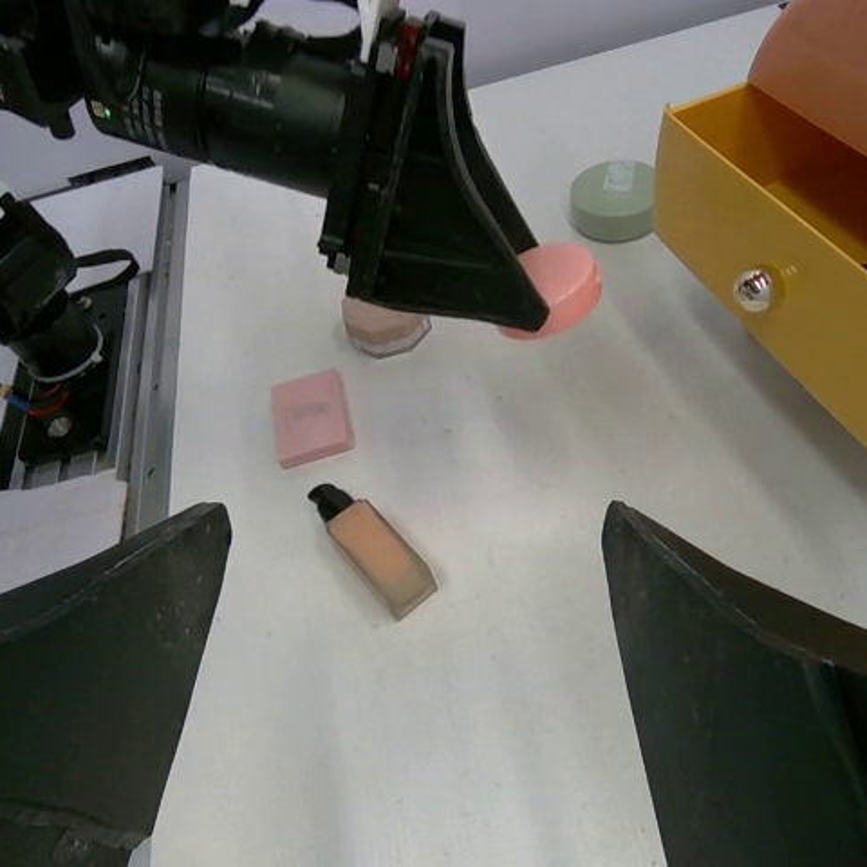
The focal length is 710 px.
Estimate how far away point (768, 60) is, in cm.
34.8
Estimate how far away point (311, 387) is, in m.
0.529
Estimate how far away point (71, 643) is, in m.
0.088
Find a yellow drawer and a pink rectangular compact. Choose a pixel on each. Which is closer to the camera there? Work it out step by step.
Yellow drawer: pixel (759, 190), depth ≈ 32.2 cm
Pink rectangular compact: pixel (309, 405), depth ≈ 51.7 cm
Comparison: 32.2 < 51.7
Closer to the camera: yellow drawer
